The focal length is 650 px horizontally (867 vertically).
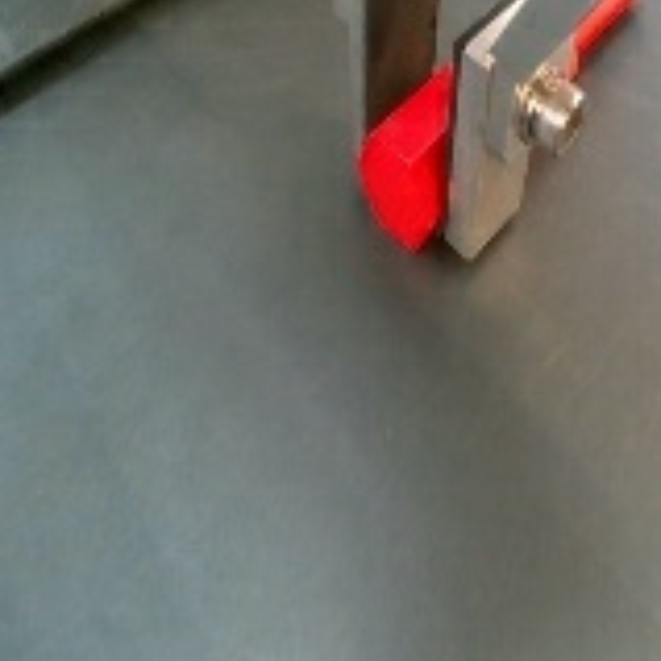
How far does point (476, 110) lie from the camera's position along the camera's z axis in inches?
4.73

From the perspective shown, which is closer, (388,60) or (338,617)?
(338,617)

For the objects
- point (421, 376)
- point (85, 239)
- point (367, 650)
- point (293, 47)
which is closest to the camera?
point (367, 650)

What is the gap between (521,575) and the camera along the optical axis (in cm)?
11.0

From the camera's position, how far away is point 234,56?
18.6 cm

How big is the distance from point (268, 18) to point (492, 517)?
0.432 ft

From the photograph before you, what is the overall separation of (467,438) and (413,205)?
0.042m

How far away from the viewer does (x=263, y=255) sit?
150 millimetres

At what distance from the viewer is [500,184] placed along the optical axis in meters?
0.135

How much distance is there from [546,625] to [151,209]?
0.113 metres

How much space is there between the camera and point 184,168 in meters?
0.167

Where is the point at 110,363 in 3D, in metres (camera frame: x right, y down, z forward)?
(-0.046, 0.005, 0.141)

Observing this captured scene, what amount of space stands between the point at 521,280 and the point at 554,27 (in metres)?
0.048

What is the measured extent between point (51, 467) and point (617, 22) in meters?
0.166

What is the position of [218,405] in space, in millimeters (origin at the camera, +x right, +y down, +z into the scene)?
(-22, 11, 133)

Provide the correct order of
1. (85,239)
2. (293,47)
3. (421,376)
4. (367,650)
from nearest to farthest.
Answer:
(367,650) → (421,376) → (85,239) → (293,47)

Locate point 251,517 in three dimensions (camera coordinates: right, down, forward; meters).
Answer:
(-0.014, 0.025, 0.121)

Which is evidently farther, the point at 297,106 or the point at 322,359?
the point at 297,106

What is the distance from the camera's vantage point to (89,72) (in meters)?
0.190

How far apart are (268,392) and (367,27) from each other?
0.203 feet

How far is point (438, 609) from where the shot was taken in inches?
4.30

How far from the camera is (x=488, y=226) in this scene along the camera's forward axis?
0.137 m
